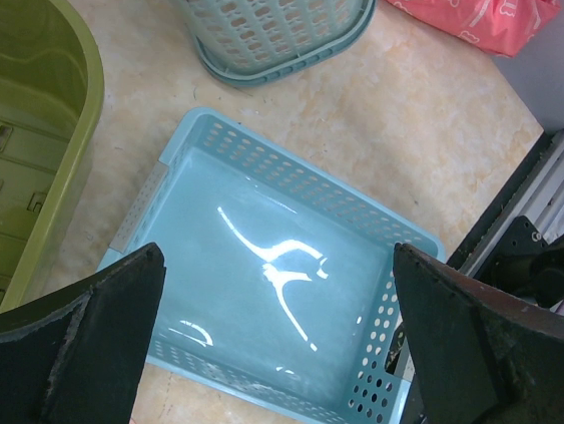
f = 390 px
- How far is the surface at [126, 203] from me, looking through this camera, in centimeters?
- Approximately 38.5 cm.
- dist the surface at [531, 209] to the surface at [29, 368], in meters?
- Approximately 0.661 m.
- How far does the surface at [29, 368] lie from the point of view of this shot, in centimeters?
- Approximately 7.0 cm.
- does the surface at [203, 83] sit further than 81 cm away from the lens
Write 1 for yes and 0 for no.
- 0
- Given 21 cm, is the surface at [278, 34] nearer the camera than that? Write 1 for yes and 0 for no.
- 0
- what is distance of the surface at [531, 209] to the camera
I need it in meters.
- Approximately 0.582 m.
